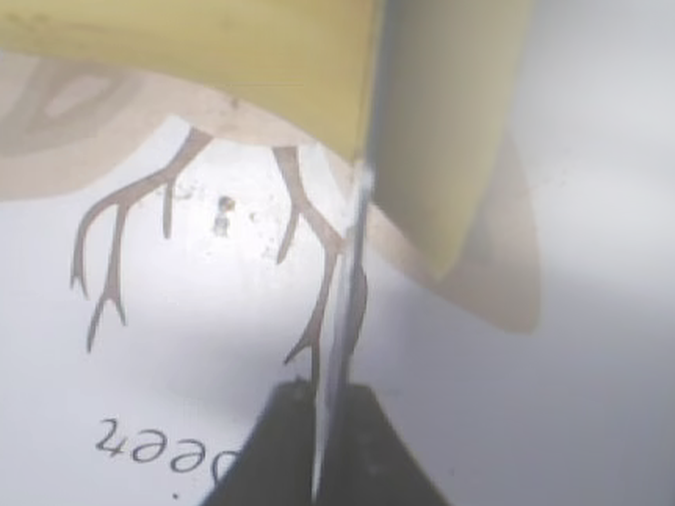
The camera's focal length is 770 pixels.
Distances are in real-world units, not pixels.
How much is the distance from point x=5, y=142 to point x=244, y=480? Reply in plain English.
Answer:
Just about 11.1 cm.
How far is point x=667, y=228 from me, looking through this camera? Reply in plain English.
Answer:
Looks like 15.4 cm.
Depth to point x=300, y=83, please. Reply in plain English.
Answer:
Point x=300, y=83 sits about 12.2 cm away.
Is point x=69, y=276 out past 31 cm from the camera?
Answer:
No.
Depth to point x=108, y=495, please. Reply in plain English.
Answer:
The depth is 16.9 cm.
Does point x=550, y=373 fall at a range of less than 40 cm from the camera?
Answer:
Yes.
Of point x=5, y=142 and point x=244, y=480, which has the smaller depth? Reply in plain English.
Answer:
Point x=244, y=480 is nearer the lens.
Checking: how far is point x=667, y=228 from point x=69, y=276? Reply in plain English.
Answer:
They're about 12.5 cm apart.
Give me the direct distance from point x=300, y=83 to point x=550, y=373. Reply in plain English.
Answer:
It comes to 8.1 cm.
